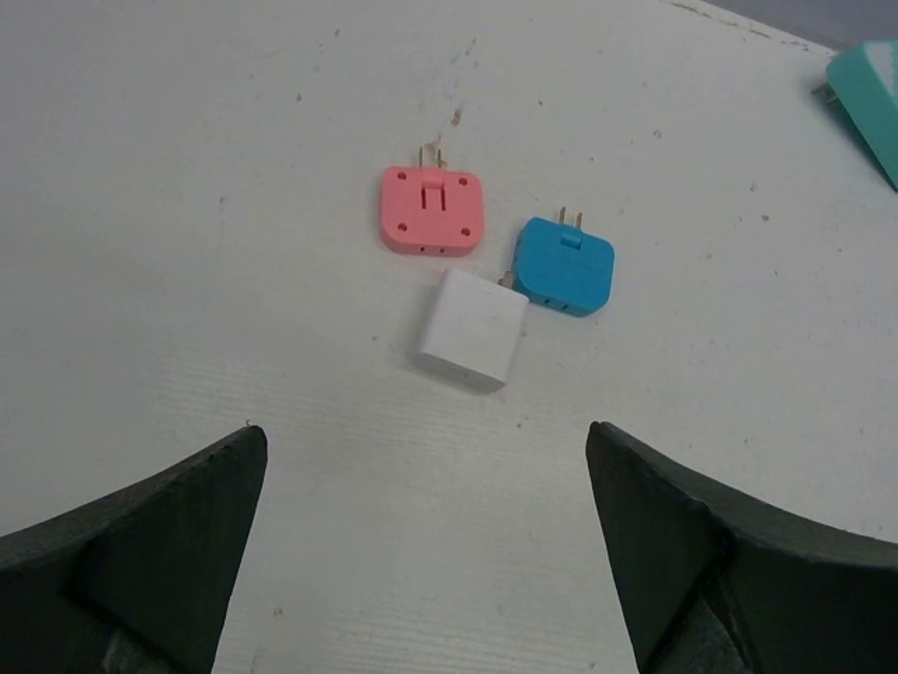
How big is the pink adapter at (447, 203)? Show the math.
True span ~ 6.4 cm
Edge pixels: (382, 200), (483, 205)
Apparent span = sqrt((483 - 382)**2 + (205 - 200)**2) = 101 px
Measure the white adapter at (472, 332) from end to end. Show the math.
True span ~ 5.9 cm
Edge pixels: (456, 379), (491, 283)
Apparent span = sqrt((491 - 456)**2 + (379 - 283)**2) = 102 px
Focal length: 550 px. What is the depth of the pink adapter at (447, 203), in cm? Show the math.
Depth = focal length * true span / apparent span = 550 * 6.4 / 101 = 34.9 cm
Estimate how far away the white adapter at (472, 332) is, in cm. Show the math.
Depth = focal length * true span / apparent span = 550 * 5.9 / 102 = 31.8 cm
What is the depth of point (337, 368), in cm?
31.5
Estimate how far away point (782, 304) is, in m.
0.407
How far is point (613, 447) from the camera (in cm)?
12.5
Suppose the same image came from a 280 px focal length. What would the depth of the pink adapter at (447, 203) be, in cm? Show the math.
Depth = focal length * true span / apparent span = 280 * 6.4 / 101 = 17.7 cm
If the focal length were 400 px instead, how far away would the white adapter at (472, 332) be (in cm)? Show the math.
Depth = focal length * true span / apparent span = 400 * 5.9 / 102 = 23.1 cm
